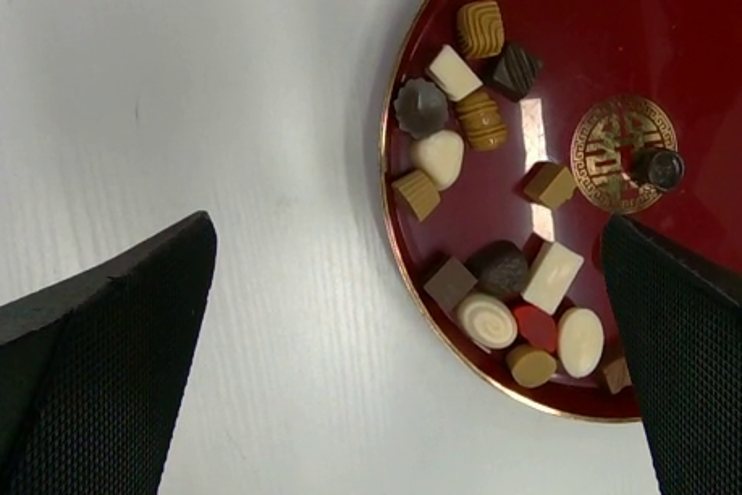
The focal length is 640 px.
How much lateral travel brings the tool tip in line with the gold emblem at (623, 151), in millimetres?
123 mm to the right
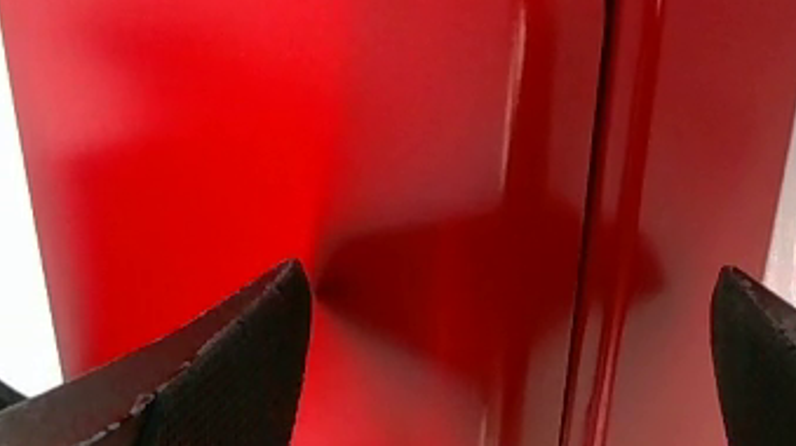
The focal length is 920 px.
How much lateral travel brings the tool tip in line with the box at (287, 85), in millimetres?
34 mm to the left
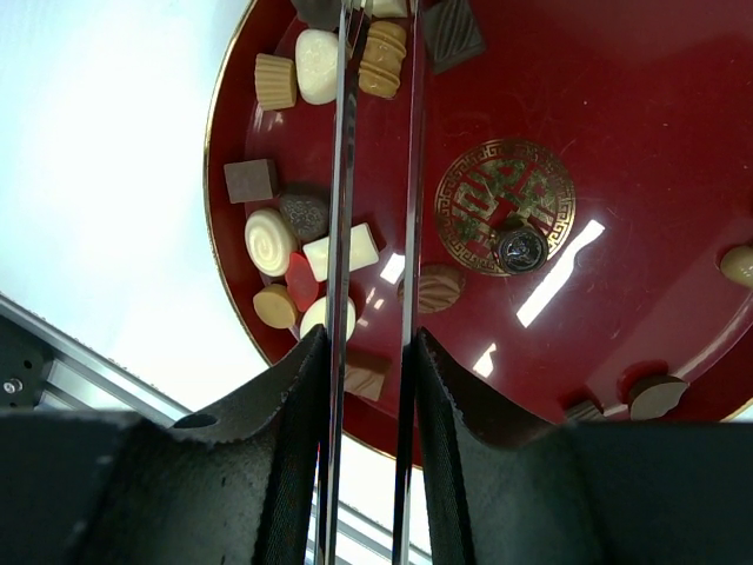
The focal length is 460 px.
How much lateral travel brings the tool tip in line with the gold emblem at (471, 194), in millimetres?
49 mm to the right
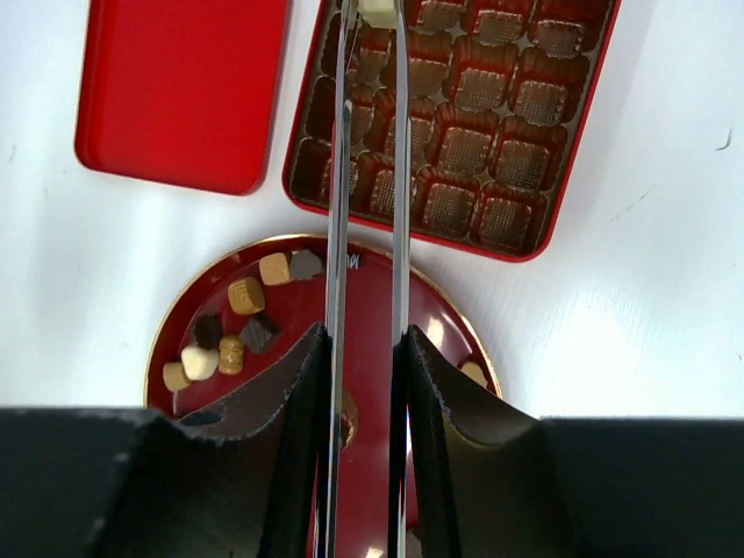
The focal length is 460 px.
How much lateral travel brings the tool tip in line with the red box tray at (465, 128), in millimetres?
69 mm to the right
